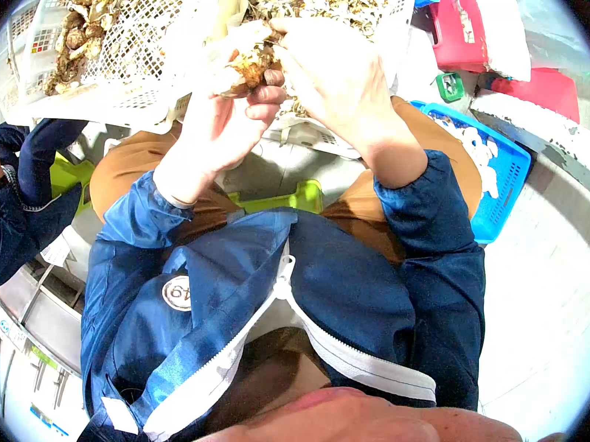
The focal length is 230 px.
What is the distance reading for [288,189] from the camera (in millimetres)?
839

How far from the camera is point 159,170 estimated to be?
22.4cm

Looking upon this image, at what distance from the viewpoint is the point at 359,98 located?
144 millimetres

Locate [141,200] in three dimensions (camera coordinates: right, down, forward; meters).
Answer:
(-0.175, -0.024, 0.216)

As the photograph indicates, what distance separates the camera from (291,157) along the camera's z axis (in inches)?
30.24

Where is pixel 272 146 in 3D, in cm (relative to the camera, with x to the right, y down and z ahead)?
(-7.8, -25.6, 74.9)

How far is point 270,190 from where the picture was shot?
84.3 cm

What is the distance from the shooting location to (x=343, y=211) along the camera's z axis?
421mm

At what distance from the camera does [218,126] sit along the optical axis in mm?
208

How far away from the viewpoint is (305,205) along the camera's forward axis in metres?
0.72

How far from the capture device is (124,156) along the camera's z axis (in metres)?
0.29
